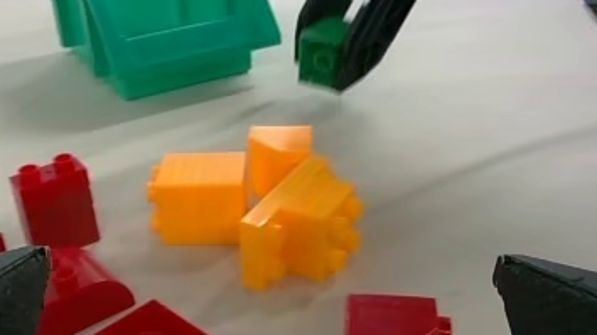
### Please tell me the depth of the green block located at [319, 41] as seen from the camera. Measure in centimeters. Return JSON.
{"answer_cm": 39.1}

### How long is the green block located at [319, 41] at its longest point, in centimeters? Return JSON.
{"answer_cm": 3.9}

